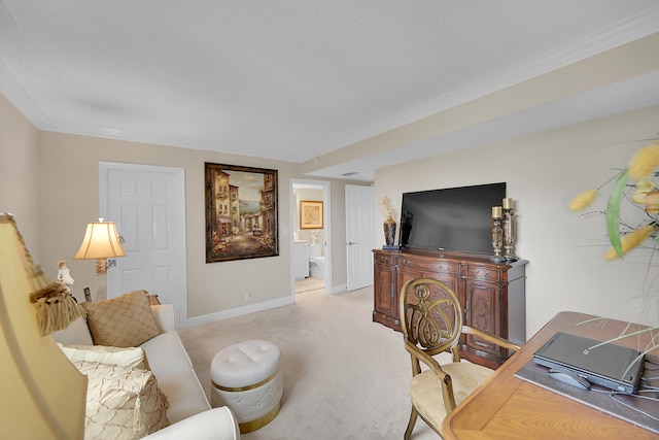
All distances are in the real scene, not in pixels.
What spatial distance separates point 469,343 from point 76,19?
3.77 m

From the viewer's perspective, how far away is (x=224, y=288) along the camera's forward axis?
394 centimetres

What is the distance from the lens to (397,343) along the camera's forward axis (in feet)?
9.99

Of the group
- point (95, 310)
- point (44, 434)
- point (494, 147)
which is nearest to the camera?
point (44, 434)

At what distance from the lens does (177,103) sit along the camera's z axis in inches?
98.4

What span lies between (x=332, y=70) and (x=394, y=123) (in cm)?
114

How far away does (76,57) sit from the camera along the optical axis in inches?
71.0

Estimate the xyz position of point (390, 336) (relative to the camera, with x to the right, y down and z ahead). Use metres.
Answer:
(0.72, 1.37, 3.22)

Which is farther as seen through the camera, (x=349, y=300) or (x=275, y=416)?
(x=349, y=300)

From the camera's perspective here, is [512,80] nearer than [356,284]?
Yes

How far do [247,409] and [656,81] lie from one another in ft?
10.9

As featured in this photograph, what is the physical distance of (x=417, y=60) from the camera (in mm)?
1896

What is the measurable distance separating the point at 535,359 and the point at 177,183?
3.98 meters

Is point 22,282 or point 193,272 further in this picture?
point 193,272

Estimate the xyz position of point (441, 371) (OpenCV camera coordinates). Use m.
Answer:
(0.53, 0.72, 1.30)

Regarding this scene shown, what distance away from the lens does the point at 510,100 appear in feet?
6.85

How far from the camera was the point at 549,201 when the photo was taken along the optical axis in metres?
2.54

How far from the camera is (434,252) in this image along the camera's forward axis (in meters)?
3.26

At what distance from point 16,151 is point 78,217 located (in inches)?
35.6

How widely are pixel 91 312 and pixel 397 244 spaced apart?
3.30 meters

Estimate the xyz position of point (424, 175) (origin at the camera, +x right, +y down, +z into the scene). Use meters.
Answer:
(1.25, -0.58, 3.58)

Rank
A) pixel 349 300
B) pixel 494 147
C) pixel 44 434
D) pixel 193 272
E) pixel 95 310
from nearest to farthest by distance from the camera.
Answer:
pixel 44 434 < pixel 95 310 < pixel 494 147 < pixel 193 272 < pixel 349 300

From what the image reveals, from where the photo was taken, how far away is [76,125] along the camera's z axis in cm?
293
